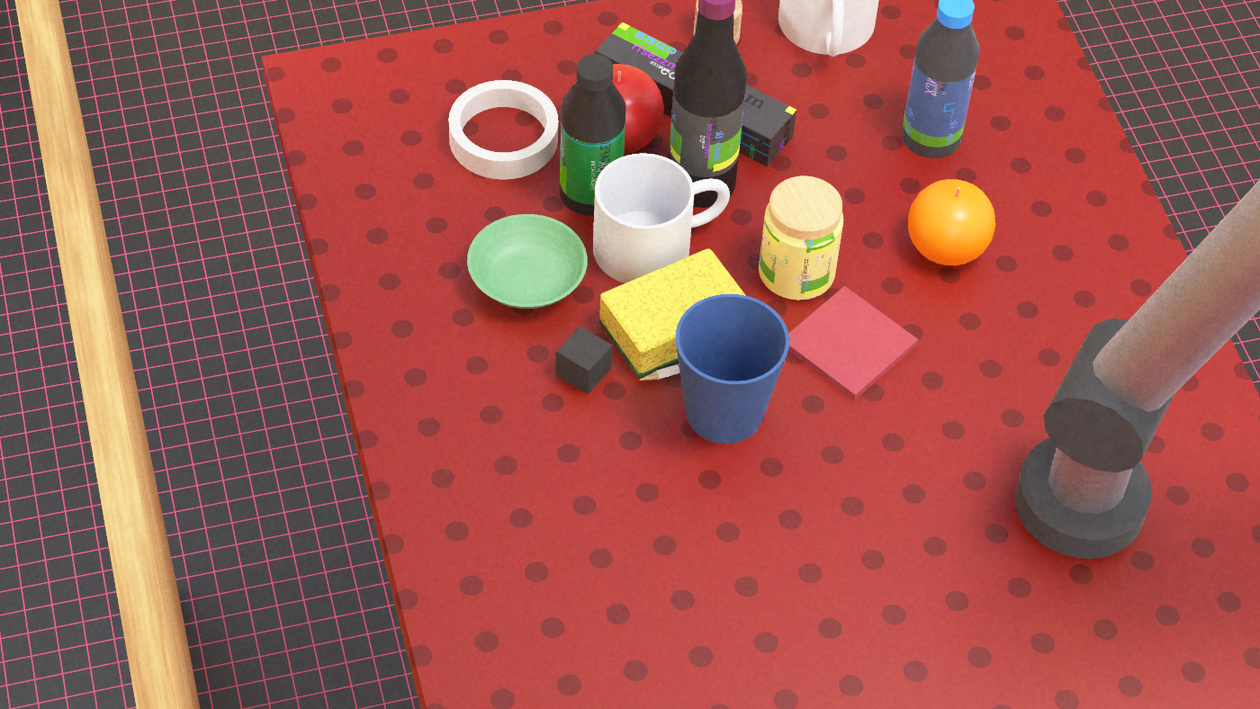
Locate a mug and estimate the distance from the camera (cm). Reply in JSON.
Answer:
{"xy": [828, 23], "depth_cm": 228.1}

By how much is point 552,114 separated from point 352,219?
0.201 metres

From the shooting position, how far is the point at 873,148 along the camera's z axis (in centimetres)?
224.5

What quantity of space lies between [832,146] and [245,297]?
1.181 meters

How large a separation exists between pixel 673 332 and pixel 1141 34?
1692 mm

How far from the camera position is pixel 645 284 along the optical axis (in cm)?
209.2

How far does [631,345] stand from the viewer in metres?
2.065

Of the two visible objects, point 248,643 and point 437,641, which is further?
point 248,643

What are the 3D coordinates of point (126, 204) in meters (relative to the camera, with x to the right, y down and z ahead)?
(-0.656, -0.195, 3.298)

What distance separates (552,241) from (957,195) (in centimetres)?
34.4

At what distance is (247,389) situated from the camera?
312.5cm

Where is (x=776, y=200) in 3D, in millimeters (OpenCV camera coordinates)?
(120, -127, 2079)

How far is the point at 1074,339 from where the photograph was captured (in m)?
2.122

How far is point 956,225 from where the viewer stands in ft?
6.938

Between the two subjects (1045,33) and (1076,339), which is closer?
(1076,339)

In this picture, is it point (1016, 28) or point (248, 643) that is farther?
point (248, 643)

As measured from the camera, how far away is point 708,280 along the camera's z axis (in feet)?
6.881

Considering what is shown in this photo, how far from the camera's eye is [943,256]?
213.2cm
